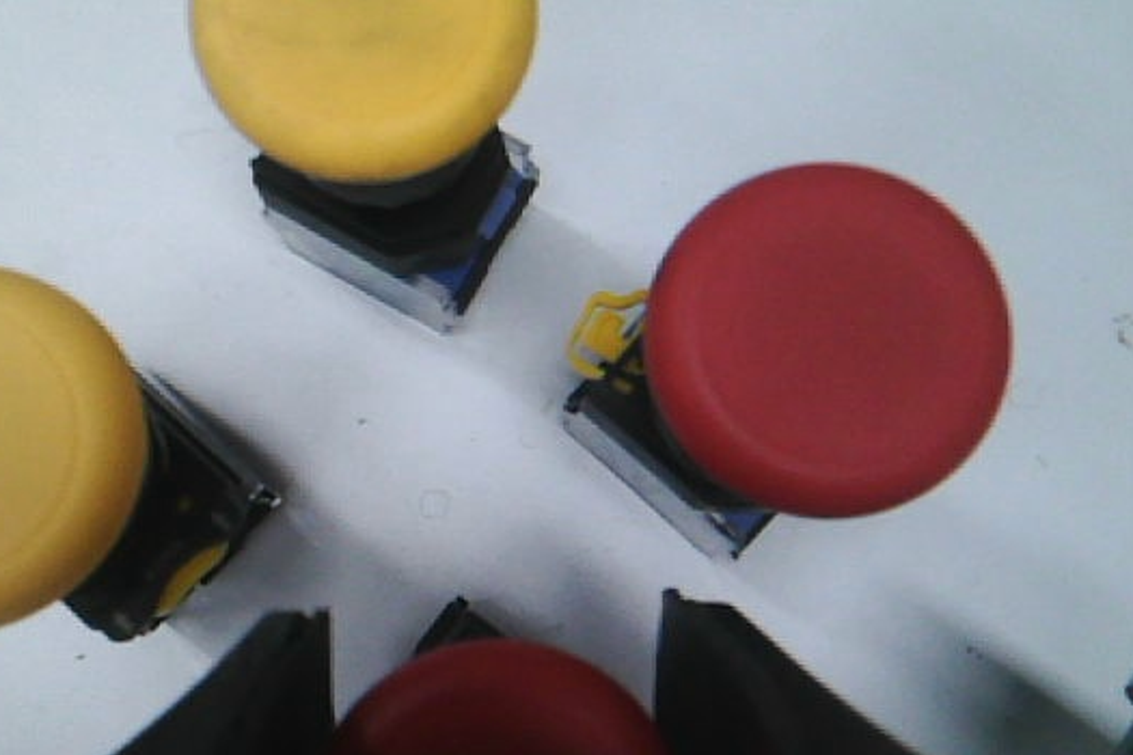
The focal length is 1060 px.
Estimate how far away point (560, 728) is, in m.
0.10
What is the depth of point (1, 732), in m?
0.18
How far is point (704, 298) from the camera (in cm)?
11.2
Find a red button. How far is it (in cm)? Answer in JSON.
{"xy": [829, 324], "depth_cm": 11.1}
